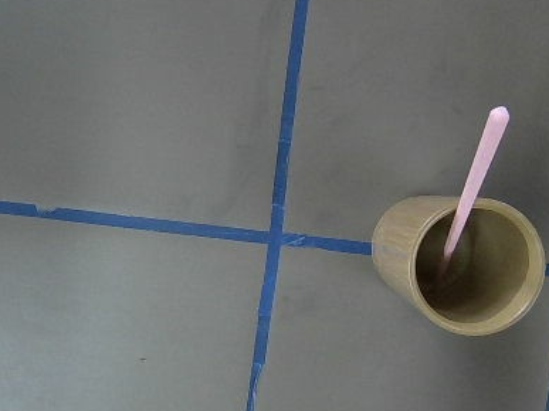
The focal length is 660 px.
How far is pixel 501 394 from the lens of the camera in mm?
528

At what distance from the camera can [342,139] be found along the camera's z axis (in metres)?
0.518

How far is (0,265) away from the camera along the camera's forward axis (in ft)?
1.702

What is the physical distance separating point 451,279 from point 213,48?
10.14 inches

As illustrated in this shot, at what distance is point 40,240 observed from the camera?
518 mm

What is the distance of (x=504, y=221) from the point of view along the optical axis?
41.0 centimetres

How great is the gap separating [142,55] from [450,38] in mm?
239

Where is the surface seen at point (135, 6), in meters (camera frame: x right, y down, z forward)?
(-0.108, -0.154, 0.512)

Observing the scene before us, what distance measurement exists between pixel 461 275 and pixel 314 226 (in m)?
0.119

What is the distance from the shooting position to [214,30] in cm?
51.3

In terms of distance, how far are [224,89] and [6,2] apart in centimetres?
18.2

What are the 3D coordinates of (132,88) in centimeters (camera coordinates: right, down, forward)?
(-11.1, -9.1, 51.4)

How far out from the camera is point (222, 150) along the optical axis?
0.517 meters

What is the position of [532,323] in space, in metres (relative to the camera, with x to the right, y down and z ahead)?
(0.206, 0.095, 0.526)

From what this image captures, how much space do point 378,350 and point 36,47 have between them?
1.184ft

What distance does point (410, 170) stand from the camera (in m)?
0.520

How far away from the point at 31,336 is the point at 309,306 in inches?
8.90

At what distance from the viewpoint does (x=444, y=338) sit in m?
0.526
